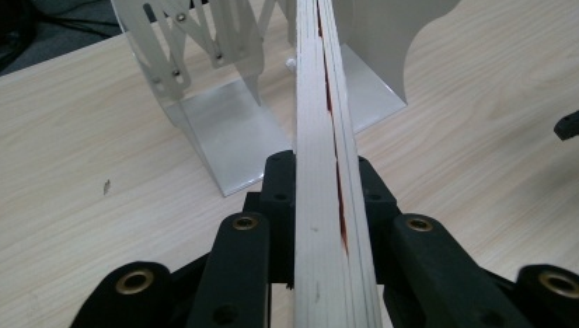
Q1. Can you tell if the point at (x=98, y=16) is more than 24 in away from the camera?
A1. Yep

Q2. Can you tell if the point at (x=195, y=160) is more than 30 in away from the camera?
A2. Nope

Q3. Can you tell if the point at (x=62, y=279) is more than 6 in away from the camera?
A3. Yep

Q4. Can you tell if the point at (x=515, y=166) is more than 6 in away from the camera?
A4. Yep

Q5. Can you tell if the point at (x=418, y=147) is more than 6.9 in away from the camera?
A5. Yep

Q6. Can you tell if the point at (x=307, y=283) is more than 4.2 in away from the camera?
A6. Nope

